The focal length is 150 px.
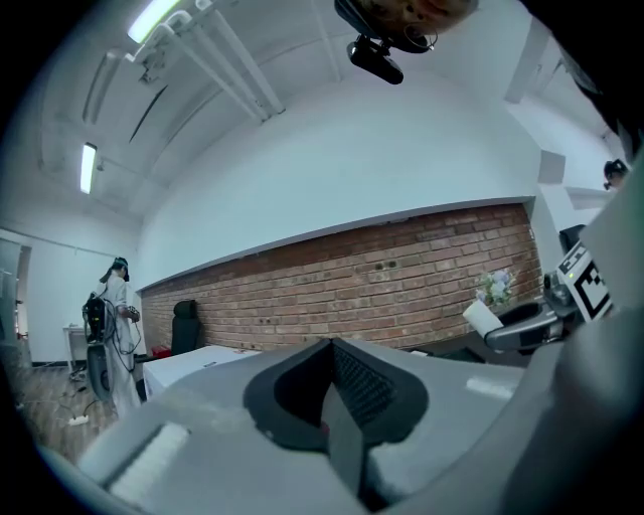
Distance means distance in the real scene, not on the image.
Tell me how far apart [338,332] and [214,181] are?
163.3 cm

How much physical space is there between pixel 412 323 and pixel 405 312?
68 mm

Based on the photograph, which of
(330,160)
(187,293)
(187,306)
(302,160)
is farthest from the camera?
(187,293)

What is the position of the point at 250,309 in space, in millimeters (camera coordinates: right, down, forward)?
(-515, 332, 956)

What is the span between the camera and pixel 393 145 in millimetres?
692

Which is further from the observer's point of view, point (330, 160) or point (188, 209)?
point (188, 209)

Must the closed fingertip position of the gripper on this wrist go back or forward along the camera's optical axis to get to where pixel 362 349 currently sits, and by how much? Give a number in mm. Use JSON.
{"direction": "back", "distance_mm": 20}

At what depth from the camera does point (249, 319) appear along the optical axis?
947mm

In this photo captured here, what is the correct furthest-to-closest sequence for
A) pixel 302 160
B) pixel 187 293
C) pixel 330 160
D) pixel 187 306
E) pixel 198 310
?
pixel 187 293 > pixel 198 310 > pixel 187 306 > pixel 302 160 > pixel 330 160

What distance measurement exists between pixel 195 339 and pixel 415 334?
1.57 meters

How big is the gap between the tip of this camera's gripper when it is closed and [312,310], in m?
0.76

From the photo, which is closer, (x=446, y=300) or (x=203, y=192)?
(x=446, y=300)

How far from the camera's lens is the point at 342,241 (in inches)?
33.12

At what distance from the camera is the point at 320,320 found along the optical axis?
80.7 cm

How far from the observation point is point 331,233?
867mm

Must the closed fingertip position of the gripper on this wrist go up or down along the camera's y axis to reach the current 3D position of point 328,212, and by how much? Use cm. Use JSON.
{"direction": "up", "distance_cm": 29.9}

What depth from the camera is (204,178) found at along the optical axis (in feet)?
4.06

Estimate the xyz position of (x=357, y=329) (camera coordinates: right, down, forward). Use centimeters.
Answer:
(17.0, 35.7, 74.3)

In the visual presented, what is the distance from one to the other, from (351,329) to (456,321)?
550 mm

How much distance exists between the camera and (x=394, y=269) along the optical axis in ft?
2.42

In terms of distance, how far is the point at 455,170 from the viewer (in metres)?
0.57

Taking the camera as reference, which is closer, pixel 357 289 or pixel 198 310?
pixel 357 289

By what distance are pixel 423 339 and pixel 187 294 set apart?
198.9 centimetres

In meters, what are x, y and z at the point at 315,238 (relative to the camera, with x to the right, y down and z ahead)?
(-0.057, -0.132, 0.892)

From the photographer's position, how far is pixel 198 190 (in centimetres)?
123.5

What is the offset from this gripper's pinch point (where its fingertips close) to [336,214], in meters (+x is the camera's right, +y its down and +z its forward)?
(0.049, -0.284, 0.622)

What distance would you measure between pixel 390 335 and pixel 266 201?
1051 millimetres
